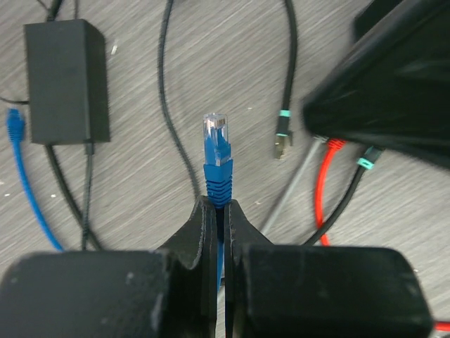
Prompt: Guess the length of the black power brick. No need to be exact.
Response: 4 in.

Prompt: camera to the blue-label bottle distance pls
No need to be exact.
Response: I can't spot any blue-label bottle.

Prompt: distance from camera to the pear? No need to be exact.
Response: No pear in view, so I can't say.

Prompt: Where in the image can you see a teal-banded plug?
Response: x=283, y=139

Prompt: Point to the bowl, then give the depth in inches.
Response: No bowl in view, so I can't say.

